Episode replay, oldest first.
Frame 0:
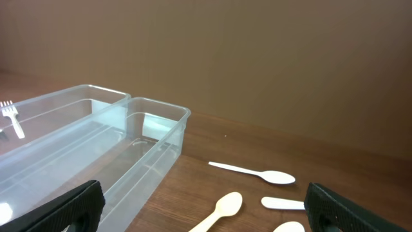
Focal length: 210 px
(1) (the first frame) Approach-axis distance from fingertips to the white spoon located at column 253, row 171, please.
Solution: 0.269 meters
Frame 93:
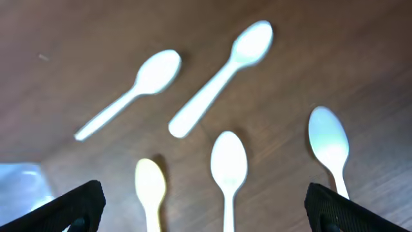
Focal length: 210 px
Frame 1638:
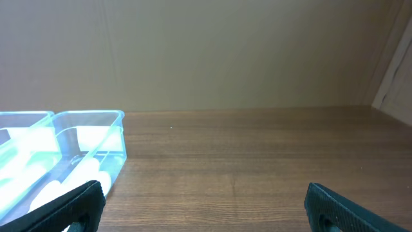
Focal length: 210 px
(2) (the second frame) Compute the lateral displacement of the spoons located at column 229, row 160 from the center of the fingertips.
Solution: Right by 0.027 meters
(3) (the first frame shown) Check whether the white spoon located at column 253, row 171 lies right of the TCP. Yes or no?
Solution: Yes
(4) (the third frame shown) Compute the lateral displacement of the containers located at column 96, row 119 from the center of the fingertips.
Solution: Left by 0.208 meters
